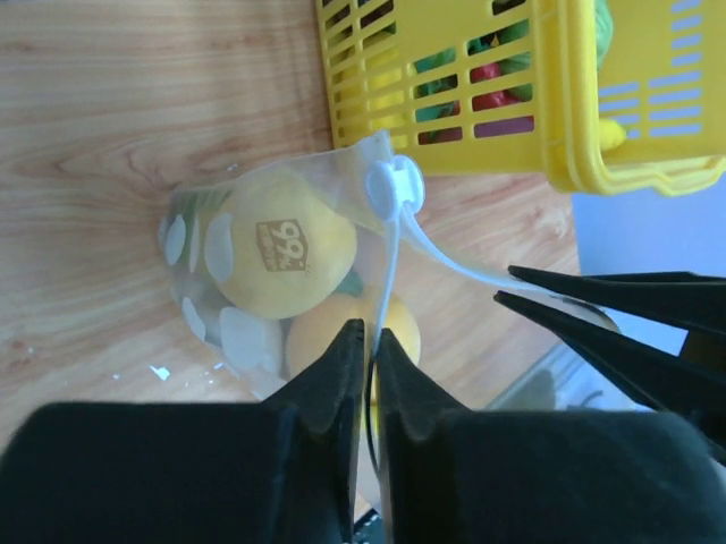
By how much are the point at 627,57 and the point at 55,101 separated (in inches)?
19.22

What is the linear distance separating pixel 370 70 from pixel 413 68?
0.138 feet

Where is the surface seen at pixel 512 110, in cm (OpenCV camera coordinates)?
(7.5, -8.7, 23.2)

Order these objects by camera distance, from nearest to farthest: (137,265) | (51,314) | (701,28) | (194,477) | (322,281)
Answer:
1. (194,477)
2. (322,281)
3. (51,314)
4. (137,265)
5. (701,28)

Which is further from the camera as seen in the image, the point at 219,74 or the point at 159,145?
the point at 219,74

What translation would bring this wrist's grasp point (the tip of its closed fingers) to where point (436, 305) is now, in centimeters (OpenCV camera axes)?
(7.4, 1.4, 34.5)

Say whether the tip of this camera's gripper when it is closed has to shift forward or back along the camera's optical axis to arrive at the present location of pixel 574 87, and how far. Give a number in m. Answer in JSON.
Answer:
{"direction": "forward", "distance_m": 0.045}

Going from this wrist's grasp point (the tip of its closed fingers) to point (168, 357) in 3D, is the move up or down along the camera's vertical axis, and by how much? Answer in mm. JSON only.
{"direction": "down", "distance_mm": 40}

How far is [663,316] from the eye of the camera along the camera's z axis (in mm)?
138

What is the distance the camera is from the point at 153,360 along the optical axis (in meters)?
0.308

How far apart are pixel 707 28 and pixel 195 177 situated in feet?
1.488

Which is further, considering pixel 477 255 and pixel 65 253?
pixel 477 255

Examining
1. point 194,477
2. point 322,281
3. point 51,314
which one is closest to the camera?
point 194,477

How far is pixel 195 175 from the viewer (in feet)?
1.051

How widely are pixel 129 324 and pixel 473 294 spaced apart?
37.4cm

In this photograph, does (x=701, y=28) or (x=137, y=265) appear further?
(x=701, y=28)

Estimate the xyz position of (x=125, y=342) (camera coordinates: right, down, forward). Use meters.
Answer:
(-0.165, 0.045, 0.296)

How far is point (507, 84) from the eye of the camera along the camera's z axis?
0.229 m

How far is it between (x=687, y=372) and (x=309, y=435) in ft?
0.441

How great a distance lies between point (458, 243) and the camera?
20.29 inches

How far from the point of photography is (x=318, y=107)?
15.10 inches

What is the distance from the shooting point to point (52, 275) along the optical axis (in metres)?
0.268

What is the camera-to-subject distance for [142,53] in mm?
293

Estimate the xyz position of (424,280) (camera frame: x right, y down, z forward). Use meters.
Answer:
(0.059, 0.005, 0.480)

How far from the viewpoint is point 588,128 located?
7.69 inches

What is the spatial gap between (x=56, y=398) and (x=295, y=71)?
0.295m

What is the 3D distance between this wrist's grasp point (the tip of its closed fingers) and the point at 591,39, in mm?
160
